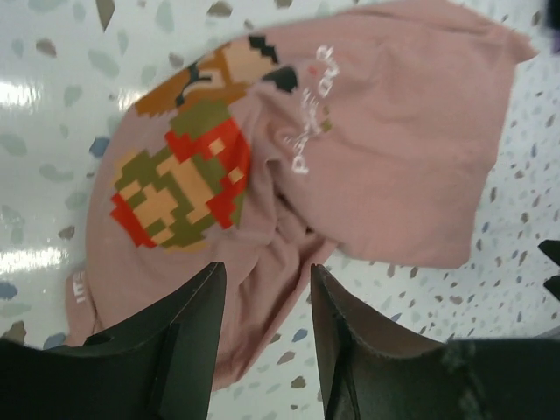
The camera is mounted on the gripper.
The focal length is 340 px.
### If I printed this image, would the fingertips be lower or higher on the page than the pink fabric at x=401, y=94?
In the image, the fingertips appear lower than the pink fabric at x=401, y=94.

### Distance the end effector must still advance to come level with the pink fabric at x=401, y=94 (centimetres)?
About 23.9 centimetres.

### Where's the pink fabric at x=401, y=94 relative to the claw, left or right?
Should be right.

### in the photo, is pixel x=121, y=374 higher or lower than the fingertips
In the photo, pixel x=121, y=374 appears lower than the fingertips.

